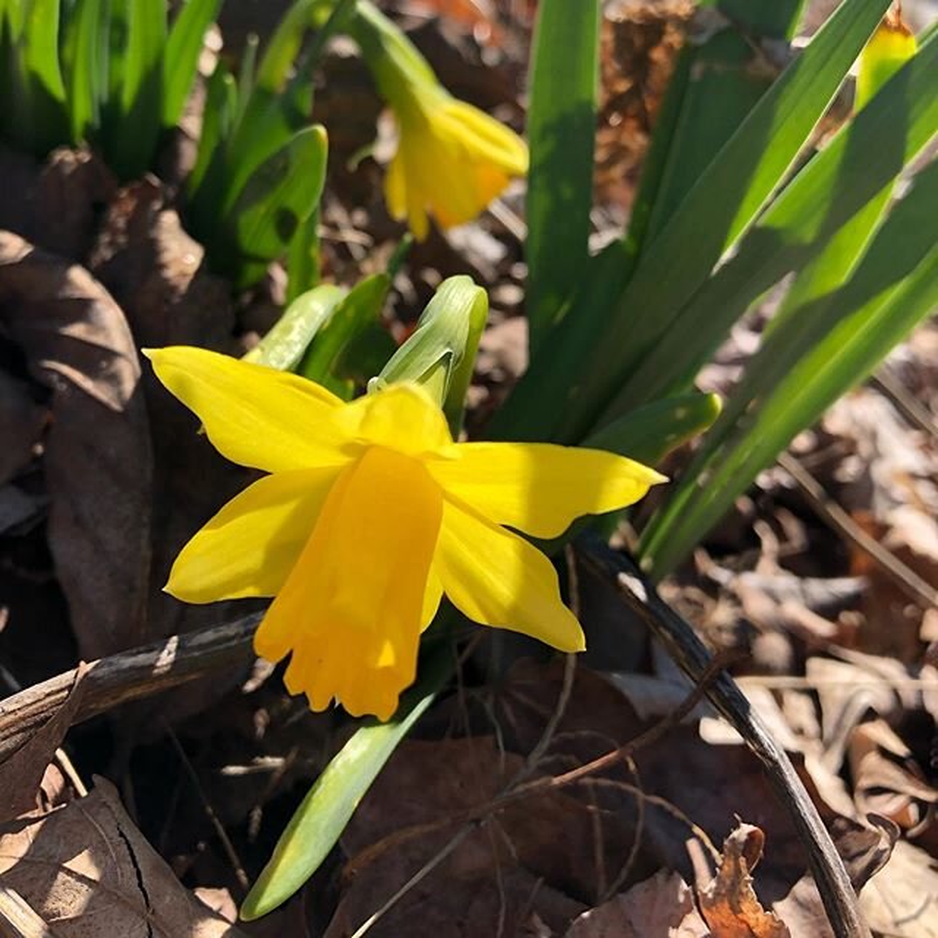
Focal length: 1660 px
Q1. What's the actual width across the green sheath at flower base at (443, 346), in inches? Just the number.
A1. 0.4

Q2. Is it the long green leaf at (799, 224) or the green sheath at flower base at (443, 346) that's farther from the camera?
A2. long green leaf

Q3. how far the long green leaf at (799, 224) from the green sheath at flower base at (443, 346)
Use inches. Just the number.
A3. 2.8

